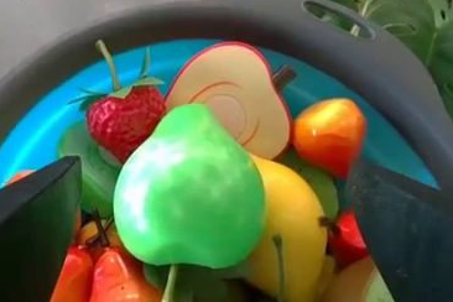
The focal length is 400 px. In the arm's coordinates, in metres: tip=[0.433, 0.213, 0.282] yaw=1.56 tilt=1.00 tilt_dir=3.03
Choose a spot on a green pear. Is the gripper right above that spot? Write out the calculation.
Green pear: pixel (187, 194)
Where the gripper would land: (209, 192)
Offset right in the image ≈ -0.006 m
Offset up in the image ≈ -0.001 m
Image right, in the arm's axes = (cos(yaw), sin(yaw)) = (cos(1.56), sin(1.56)) = (0.011, 1.000)
Image up, in the arm's axes = (-sin(yaw), cos(yaw)) = (-1.000, 0.011)
Move = offset right × image right + offset up × image up = -0.006 × (0.011, 1.000) + (-0.001) × (-1.000, 0.011) = (0.001, -0.006) m
Goal = tip + move = (0.433, 0.213) + (0.001, -0.006) = (0.434, 0.207) m
Distance to move = √(0.001² + (-0.006)²) = 0.006 m
Lined up (within 0.02 m)? 0.006 < 0.02, so yes
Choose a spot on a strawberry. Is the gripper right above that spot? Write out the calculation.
Strawberry: pixel (126, 119)
Where the gripper would land: (209, 192)
Offset right in the image ≈ -0.025 m
Offset up in the image ≈ 0.038 m
Image right, in the arm's axes = (cos(yaw), sin(yaw)) = (cos(1.56), sin(1.56)) = (0.011, 1.000)
Image up, in the arm's axes = (-sin(yaw), cos(yaw)) = (-1.000, 0.011)
Move = offset right × image right + offset up × image up = -0.025 × (0.011, 1.000) + 0.038 × (-1.000, 0.011) = (-0.038, -0.025) m
Goal = tip + move = (0.433, 0.213) + (-0.038, -0.025) = (0.395, 0.188) m
Distance to move = √((-0.038)² + (-0.025)²) = 0.045 m
Lined up (within 0.02 m)? 0.045 ≥ 0.02, so no
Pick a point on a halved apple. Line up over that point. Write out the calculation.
Halved apple: pixel (234, 108)
Where the gripper would land: (209, 192)
Offset right in the image ≈ 0.019 m
Offset up in the image ≈ 0.053 m
Image right, in the arm's axes = (cos(yaw), sin(yaw)) = (cos(1.56), sin(1.56)) = (0.011, 1.000)
Image up, in the arm's axes = (-sin(yaw), cos(yaw)) = (-1.000, 0.011)
Move = offset right × image right + offset up × image up = 0.019 × (0.011, 1.000) + 0.053 × (-1.000, 0.011) = (-0.053, 0.020) m
Goal = tip + move = (0.433, 0.213) + (-0.053, 0.020) = (0.380, 0.233) m
Distance to move = √((-0.053)² + 0.020²) = 0.057 m
Lined up before the move (within 0.02 m)? 0.057 ≥ 0.02, so no
